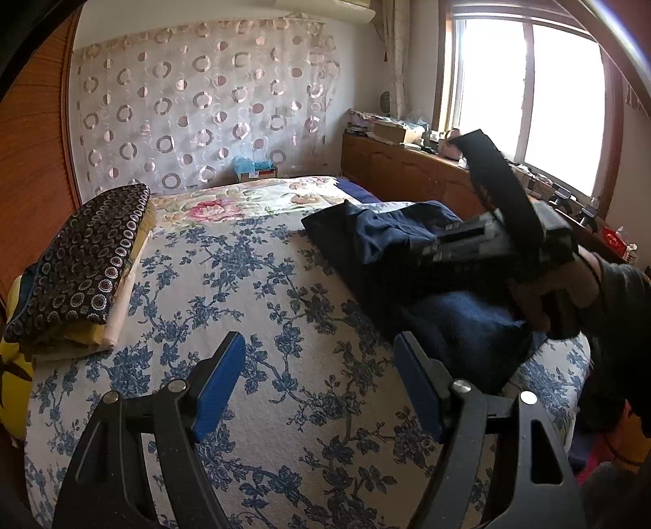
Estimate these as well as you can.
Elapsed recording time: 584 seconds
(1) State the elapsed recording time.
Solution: The elapsed recording time is 584 seconds.
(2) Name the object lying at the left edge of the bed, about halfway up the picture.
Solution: A dark patterned pillow
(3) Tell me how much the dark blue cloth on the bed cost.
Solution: Can't tell from the photo
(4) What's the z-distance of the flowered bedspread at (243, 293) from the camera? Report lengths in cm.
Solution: about 24.3 cm
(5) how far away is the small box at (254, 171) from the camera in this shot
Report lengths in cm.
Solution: about 173.3 cm
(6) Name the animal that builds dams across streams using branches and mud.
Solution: The beaver
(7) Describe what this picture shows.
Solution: A gripper is held over a bed with a blue floral cover and a dark blue cloth on it, while a hand holds another black device on the right, in a room with a window and a long wooden cabinet.
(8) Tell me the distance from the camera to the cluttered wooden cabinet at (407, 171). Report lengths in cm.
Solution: about 157.2 cm
